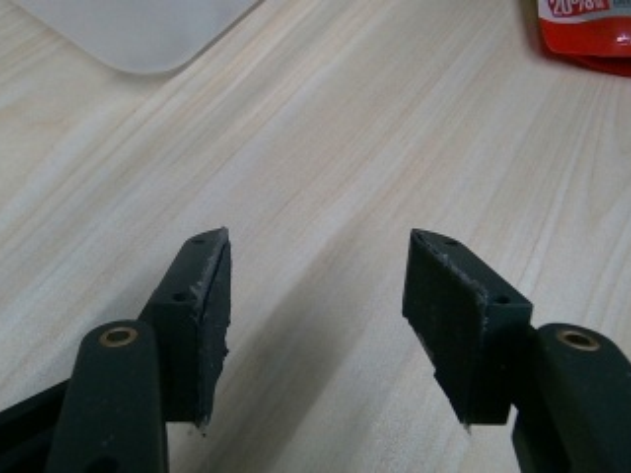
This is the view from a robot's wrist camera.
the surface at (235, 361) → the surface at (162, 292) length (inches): 2.2
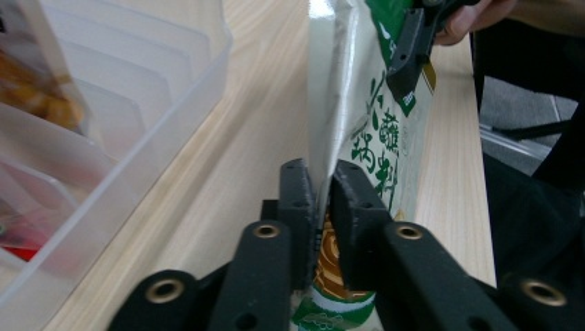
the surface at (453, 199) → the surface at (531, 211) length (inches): 5.0
